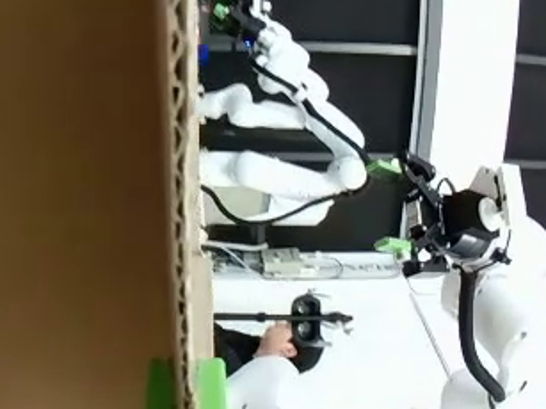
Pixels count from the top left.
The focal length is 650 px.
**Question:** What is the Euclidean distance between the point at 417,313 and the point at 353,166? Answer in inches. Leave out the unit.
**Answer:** 132.0

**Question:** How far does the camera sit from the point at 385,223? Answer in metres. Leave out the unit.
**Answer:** 5.453

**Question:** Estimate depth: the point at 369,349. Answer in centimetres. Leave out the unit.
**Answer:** 469.9

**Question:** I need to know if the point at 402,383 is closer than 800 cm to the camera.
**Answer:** Yes.

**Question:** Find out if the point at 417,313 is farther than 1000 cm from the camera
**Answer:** No.

